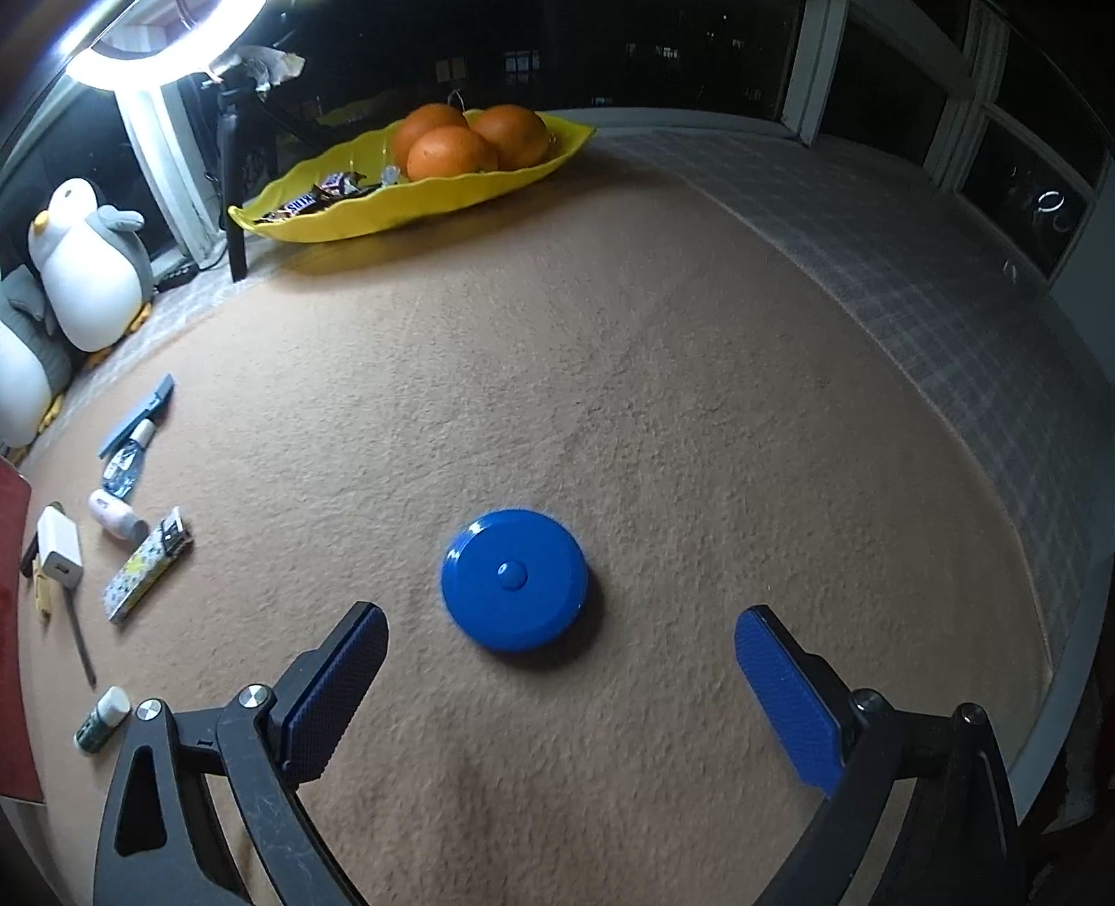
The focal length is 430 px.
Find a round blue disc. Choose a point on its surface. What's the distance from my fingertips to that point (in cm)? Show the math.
Where the fingertips would meet: pixel (562, 602), depth ≈ 12.9 cm
Round blue disc: pixel (513, 573), depth ≈ 14.3 cm
Forward = object depth − fingertip depth = 14.3 − 12.9 = 1.4 cm
Right of the fingertips ≈ -1.6 cm
Down from the fingertips ≈ -0.6 cm
Total distance = √(forward² + right² + down²) = √(1.4² + (-1.6)² + (-0.6)²) = 2.2 cm
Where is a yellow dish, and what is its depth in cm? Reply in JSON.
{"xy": [392, 205], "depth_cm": 22.0}
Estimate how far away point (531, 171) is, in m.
0.252
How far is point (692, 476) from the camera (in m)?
0.176
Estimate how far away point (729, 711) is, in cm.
13.2
